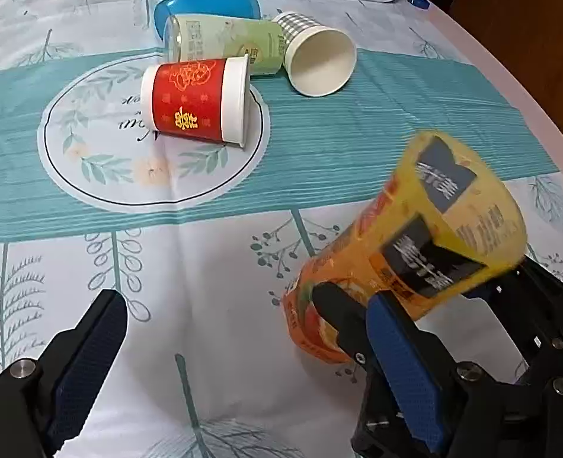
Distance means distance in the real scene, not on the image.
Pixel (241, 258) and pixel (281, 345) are 61 mm apart.
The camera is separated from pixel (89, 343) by 83 mm.
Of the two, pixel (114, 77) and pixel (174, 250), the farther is pixel (114, 77).
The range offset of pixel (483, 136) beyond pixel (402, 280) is 248 mm.
